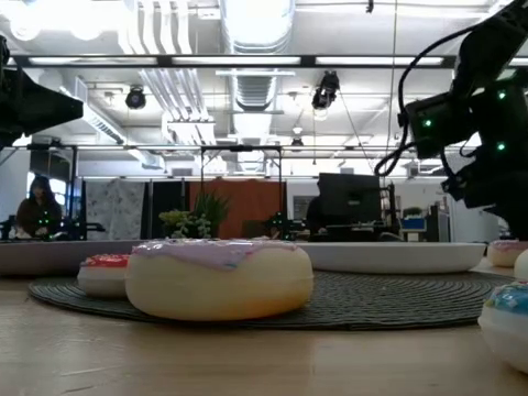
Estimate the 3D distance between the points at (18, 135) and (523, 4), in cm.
67.4
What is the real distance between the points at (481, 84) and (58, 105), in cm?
53.4
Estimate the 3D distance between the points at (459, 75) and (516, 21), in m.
0.089
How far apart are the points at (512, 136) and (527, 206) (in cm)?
8.6
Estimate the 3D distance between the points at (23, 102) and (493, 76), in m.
0.569
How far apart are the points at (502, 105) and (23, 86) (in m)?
0.558
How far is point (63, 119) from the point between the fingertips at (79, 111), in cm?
2.3
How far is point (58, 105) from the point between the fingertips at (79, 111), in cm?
3.1
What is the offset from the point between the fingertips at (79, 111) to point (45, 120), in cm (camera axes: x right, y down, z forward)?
-3.9, 1.3, -0.9
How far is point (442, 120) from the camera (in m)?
0.442
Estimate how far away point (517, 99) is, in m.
0.417
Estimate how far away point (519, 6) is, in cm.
43.0
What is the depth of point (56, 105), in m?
0.439
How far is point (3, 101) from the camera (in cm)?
36.1
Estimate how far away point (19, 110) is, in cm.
40.3
